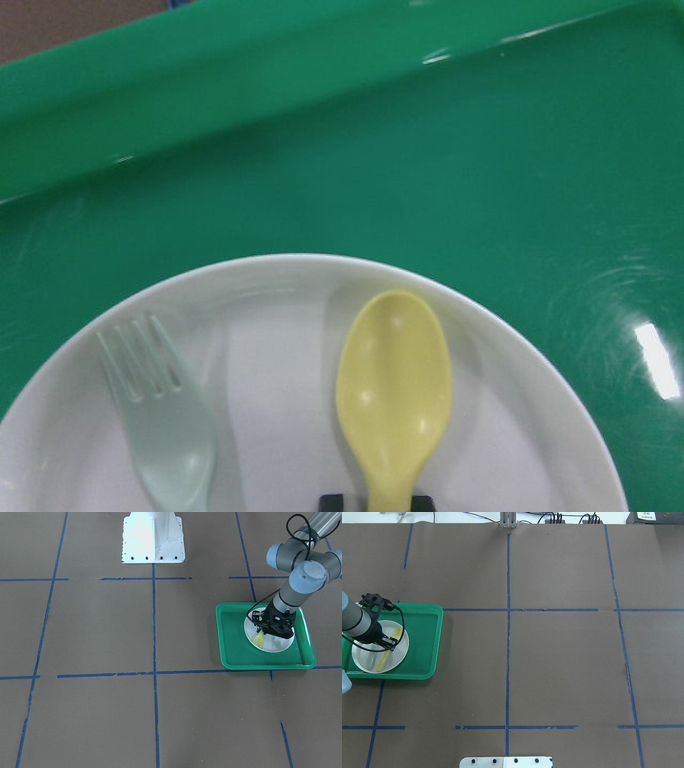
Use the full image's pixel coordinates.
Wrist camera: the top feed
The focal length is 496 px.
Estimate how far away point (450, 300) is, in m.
0.145
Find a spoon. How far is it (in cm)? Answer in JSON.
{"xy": [394, 389], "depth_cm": 14.3}
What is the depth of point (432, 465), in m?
0.150
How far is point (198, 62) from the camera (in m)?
0.131
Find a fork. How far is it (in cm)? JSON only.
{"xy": [166, 437], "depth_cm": 15.0}
